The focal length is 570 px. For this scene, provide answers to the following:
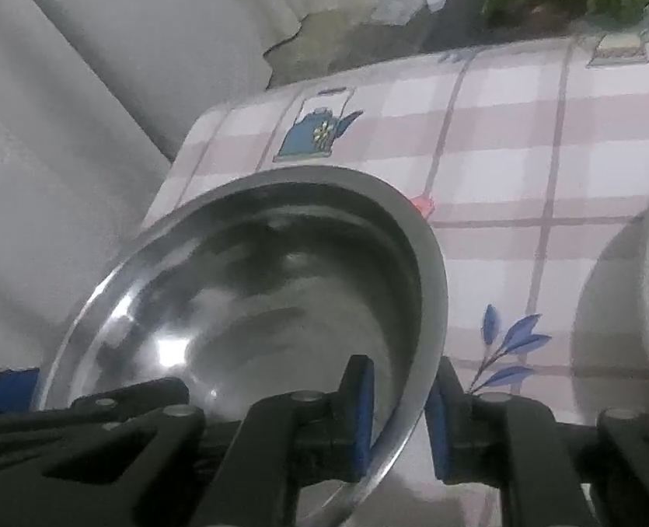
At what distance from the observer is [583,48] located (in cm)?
33.6

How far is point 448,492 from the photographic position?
226 mm

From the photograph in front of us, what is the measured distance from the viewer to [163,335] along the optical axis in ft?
0.711

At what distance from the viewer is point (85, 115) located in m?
1.162

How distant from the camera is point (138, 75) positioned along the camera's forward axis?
1.271 metres

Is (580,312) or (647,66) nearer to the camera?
(580,312)

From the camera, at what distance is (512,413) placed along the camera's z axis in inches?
3.55

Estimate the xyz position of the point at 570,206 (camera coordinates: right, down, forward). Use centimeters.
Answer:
(12.3, -2.8, 27.3)

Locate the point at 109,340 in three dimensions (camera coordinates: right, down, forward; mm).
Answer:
(-83, 30, 212)

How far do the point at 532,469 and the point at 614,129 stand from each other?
269 millimetres

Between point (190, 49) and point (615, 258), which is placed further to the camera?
point (190, 49)

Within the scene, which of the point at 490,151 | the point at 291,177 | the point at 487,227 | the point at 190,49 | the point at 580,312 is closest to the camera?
the point at 291,177

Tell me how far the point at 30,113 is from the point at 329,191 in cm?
112.5

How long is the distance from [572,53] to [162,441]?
0.355 metres

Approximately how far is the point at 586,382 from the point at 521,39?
34.4cm

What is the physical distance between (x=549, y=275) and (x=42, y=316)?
3.830ft

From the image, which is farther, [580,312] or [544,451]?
[580,312]

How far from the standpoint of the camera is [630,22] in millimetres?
390

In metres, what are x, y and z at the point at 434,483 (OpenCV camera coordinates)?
(0.045, 0.094, 0.232)

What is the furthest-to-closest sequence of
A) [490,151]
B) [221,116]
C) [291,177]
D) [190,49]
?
[190,49]
[221,116]
[490,151]
[291,177]

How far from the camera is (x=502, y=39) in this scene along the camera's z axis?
46.5cm

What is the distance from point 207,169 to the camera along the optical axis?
464 mm

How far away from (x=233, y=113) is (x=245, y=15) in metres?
1.149
